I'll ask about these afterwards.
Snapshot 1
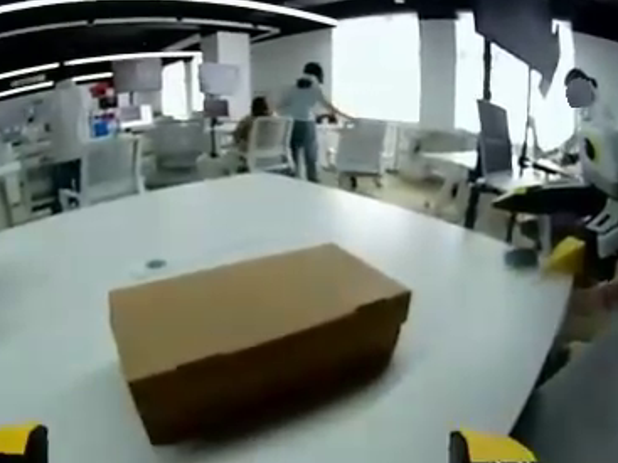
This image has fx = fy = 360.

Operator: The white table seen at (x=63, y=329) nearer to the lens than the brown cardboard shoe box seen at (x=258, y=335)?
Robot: no
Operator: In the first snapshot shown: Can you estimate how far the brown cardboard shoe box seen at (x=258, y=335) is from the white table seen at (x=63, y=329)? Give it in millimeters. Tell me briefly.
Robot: ~330 mm
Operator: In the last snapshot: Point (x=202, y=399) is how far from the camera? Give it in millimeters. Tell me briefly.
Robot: Roughly 271 mm.
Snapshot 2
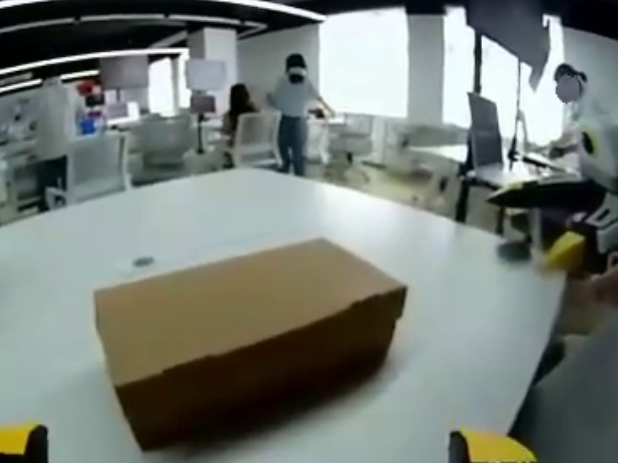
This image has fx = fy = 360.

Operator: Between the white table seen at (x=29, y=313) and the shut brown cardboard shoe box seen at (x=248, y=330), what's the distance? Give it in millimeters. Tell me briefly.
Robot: Around 396 mm.
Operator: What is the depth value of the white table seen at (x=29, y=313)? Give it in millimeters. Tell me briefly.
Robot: It's about 409 mm away.
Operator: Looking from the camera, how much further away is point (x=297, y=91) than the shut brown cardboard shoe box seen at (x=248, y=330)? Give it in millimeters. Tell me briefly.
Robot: Estimated 2924 mm.
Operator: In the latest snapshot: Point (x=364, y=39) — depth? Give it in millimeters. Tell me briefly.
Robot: 4745 mm from the camera.
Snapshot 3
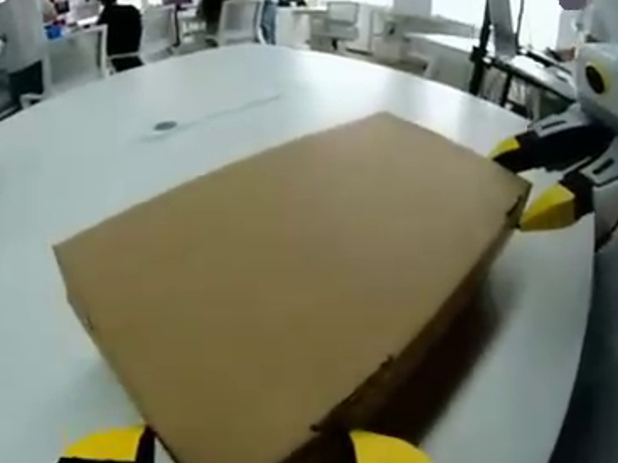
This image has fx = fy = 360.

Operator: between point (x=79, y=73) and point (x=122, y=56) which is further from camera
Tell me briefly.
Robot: Point (x=122, y=56) lies farther out.
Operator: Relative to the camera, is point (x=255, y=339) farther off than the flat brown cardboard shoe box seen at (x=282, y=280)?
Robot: no
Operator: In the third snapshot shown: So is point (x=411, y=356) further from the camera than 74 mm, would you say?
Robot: yes
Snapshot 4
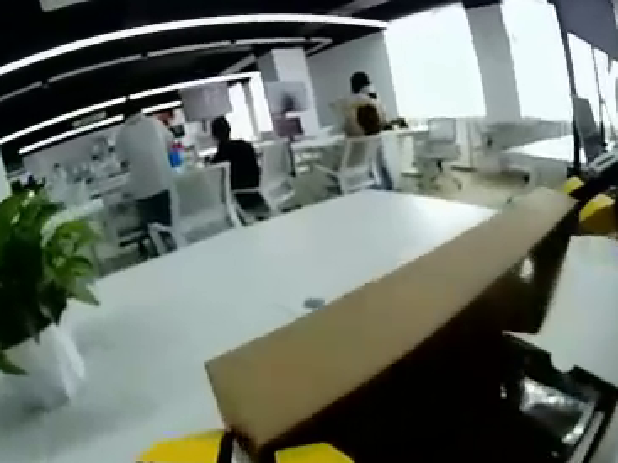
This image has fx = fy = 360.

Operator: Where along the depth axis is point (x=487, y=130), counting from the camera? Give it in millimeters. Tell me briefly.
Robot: The camera is 4246 mm from point (x=487, y=130).
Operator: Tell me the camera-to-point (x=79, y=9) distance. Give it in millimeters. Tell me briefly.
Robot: That's 2567 mm.
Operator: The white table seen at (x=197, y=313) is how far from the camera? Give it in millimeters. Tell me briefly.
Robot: Maybe 651 mm.
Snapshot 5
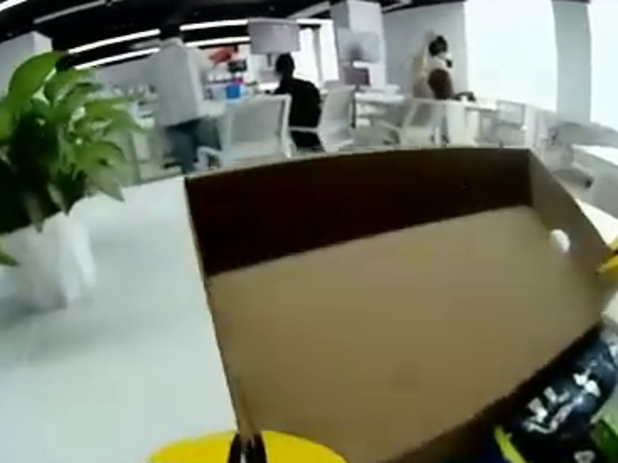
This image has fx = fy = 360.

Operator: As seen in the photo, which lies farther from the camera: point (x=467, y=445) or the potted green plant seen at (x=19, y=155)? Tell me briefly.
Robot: I think the potted green plant seen at (x=19, y=155).
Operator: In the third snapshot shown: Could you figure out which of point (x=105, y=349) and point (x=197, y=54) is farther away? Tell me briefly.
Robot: Point (x=197, y=54) is the farther one.
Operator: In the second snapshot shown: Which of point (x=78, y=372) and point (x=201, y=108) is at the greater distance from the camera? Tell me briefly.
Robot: Point (x=201, y=108).
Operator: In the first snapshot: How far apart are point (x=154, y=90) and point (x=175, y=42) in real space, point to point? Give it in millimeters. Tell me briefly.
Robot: About 3992 mm apart.
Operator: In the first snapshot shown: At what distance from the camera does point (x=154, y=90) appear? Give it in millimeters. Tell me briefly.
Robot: Roughly 3086 mm from the viewpoint.
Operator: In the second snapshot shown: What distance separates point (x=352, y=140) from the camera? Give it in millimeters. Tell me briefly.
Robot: It's 4553 mm away.
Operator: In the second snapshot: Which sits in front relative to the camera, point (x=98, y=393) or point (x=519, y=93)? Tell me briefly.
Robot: Point (x=98, y=393), it seems.
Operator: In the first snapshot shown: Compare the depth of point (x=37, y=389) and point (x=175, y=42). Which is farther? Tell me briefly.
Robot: That's point (x=175, y=42).
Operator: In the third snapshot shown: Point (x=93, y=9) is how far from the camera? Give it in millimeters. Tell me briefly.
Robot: Roughly 2335 mm from the viewpoint.
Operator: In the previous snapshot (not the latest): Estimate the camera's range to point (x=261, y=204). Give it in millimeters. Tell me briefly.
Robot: 2818 mm or so.
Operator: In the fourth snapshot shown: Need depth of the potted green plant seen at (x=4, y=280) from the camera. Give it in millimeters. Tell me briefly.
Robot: Estimated at 336 mm.
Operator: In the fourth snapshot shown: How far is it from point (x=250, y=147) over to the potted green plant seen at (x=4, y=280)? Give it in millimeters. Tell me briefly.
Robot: The distance is about 2498 mm.
